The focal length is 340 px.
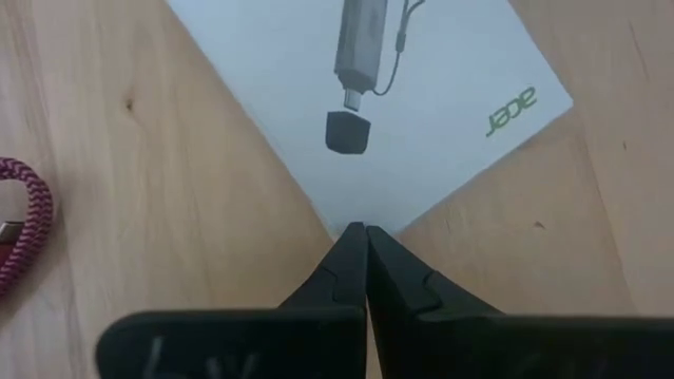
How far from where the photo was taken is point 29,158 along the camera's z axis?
114 millimetres

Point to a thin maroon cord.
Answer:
(39,214)

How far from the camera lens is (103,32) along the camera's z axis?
0.118 meters

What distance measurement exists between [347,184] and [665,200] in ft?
0.367

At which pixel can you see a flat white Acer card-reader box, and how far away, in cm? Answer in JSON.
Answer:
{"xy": [368, 106], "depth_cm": 11.3}

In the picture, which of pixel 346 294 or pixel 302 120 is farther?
pixel 302 120

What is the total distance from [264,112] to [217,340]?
0.088m

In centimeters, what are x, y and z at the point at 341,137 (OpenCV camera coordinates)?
(0.1, -1.7, 11.2)

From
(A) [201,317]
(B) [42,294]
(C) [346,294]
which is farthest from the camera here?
(B) [42,294]

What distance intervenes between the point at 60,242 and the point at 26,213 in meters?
0.013

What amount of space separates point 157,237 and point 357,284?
0.257 ft

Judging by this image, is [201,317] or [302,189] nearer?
[201,317]

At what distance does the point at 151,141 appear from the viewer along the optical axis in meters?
0.116

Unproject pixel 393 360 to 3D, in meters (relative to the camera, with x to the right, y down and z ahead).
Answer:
(0.012, 0.037, 0.073)

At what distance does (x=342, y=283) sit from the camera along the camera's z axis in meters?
0.068

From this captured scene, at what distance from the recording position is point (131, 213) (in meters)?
0.114

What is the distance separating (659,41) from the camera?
0.403ft

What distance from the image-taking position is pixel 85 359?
0.110 m

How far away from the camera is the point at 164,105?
0.117 m
